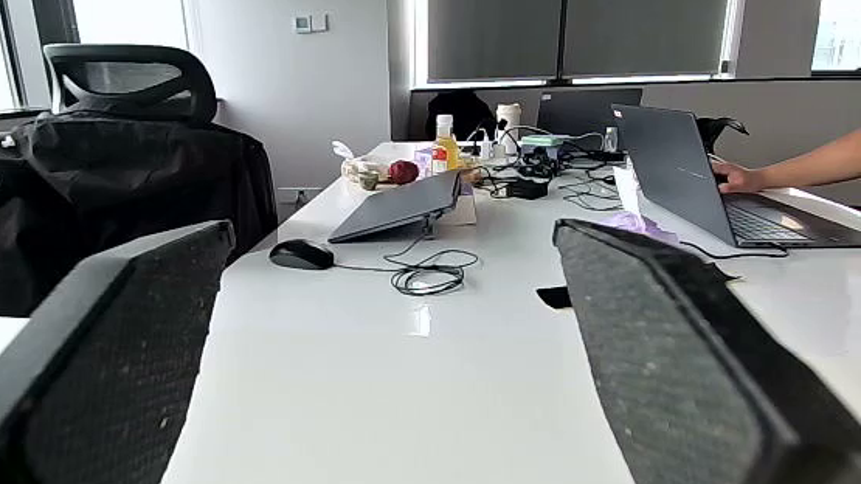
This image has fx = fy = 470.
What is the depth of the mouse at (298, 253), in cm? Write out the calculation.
True span ≈ 9.8 cm
Edges: (272, 251), (334, 258)
Apparent span = sqrt((334 - 272)^2 + (258 - 251)^2) = 62 px
Depth = focal length * true span / apparent span = 470 * 9.8 / 62 = 74.3 cm
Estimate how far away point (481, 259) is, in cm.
73.0
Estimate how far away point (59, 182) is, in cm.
71.7
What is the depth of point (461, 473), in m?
0.344
